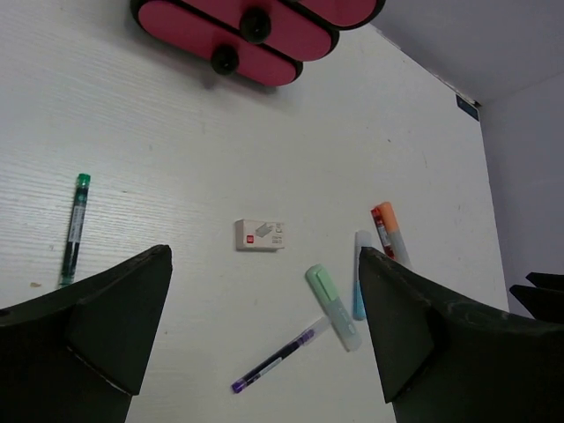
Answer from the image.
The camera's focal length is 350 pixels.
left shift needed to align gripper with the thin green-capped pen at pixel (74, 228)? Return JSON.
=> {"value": true}
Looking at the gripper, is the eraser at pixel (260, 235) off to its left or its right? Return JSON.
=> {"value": "left"}
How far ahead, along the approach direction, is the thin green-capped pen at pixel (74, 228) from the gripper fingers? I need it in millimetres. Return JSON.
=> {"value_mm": 85}
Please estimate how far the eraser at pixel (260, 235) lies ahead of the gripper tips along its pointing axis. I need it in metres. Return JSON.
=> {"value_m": 0.137}
